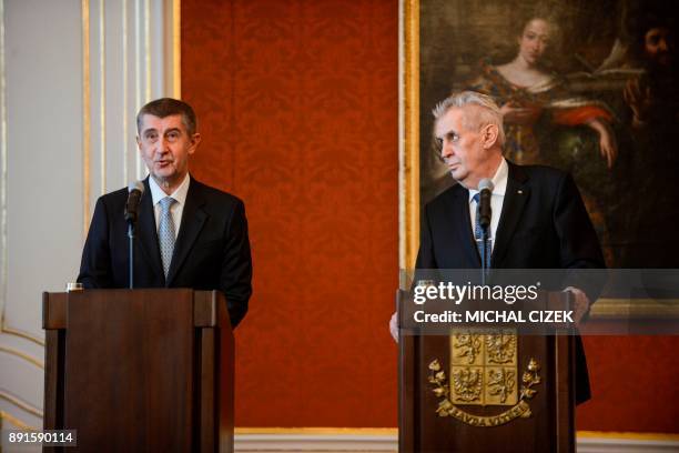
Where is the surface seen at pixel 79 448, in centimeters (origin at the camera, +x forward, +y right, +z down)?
(678, -78, 66)

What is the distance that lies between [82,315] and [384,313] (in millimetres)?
5511

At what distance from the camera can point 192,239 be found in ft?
27.4

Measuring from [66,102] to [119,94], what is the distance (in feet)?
0.91

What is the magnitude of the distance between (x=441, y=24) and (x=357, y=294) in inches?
60.4

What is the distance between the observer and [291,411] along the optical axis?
40.2 ft

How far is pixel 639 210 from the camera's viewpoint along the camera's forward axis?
39.1 ft

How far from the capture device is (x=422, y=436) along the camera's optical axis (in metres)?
6.95

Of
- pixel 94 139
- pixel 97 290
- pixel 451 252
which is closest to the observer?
pixel 97 290

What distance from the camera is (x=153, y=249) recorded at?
27.3 ft

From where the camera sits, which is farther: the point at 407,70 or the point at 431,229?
the point at 407,70

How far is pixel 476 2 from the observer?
40.0 ft

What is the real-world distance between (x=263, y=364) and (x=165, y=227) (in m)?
3.93

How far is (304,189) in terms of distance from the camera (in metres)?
12.4

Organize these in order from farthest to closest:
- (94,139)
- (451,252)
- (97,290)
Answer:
1. (94,139)
2. (451,252)
3. (97,290)

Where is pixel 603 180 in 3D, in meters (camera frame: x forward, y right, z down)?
(11.98, 1.40, -0.24)

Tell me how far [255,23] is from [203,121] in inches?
24.2

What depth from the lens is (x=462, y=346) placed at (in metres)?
7.00

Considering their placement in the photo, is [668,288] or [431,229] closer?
[431,229]

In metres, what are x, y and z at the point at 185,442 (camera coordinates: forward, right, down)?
(6.79, -0.46, 0.65)

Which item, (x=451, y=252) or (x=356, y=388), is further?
(x=356, y=388)

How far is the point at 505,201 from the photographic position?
8.45 meters

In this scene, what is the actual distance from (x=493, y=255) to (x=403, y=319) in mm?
1382
